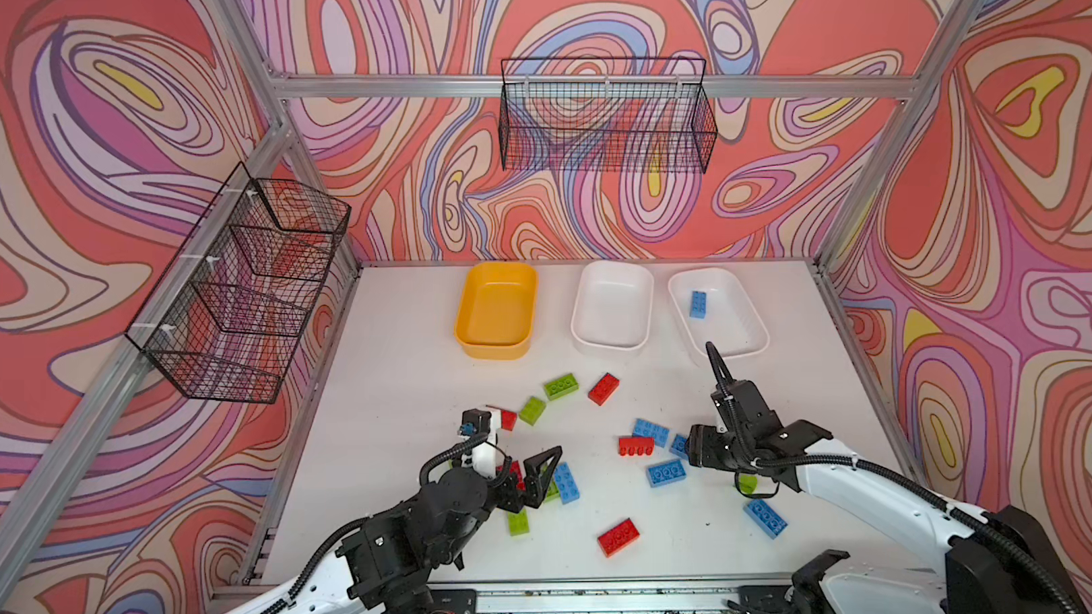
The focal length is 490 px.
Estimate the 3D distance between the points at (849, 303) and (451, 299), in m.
0.955
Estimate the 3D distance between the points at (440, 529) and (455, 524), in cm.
2.1
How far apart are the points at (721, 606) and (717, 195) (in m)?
0.836
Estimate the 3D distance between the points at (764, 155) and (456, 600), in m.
1.034
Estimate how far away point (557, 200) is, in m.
1.163
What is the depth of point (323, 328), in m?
1.147
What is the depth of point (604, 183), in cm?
112.7
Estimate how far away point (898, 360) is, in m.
1.014
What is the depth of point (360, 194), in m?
1.131
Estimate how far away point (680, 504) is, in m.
0.862
